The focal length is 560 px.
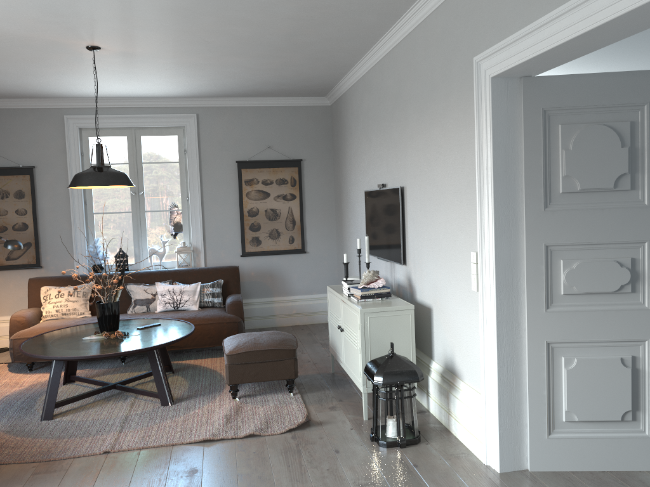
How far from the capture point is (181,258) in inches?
253

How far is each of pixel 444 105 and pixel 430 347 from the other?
165 centimetres

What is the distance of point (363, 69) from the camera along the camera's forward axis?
5.17m

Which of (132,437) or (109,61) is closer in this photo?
(132,437)

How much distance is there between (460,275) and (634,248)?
0.93 meters

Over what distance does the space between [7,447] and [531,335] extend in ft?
10.6

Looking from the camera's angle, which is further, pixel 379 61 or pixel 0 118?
pixel 0 118

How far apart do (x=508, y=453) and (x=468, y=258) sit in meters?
1.07

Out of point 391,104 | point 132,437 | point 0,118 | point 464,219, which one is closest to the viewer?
point 464,219

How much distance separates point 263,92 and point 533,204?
414cm

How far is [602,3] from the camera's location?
6.59 feet

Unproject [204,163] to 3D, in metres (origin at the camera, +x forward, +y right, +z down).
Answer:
(6.59, -1.42, -0.89)

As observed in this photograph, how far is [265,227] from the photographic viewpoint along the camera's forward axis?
6722 mm

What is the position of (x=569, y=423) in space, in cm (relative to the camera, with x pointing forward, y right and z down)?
(297, 129, 97)

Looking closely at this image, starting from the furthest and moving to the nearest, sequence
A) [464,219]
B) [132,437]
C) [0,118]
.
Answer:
1. [0,118]
2. [132,437]
3. [464,219]

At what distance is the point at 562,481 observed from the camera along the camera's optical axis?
287cm

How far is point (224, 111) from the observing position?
6.60m

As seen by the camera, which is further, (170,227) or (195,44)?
(170,227)

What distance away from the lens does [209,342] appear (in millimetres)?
5375

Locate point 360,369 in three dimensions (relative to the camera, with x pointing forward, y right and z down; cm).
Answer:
(378, 24, 87)

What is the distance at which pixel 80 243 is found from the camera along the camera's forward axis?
6368mm

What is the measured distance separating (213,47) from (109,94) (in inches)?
84.4

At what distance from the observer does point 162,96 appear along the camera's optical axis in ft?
20.6
